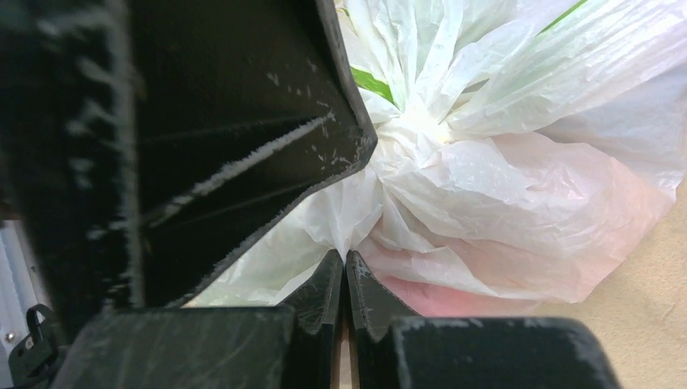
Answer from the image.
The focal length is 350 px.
Q1. What distance is the spot at pixel (409, 89) from the camera at in m?
A1. Roughly 0.143 m

Q2. Quick one: depth of the spot at pixel (302, 153) in m?
A2. Roughly 0.084 m

Q3. From the camera's point of view, which is nearer: the spot at pixel (401, 141) or the spot at pixel (31, 317)?
A3. The spot at pixel (401, 141)

Q4. For this image, determine the depth of the spot at pixel (542, 202). I need it in m.
A4. Roughly 0.120 m

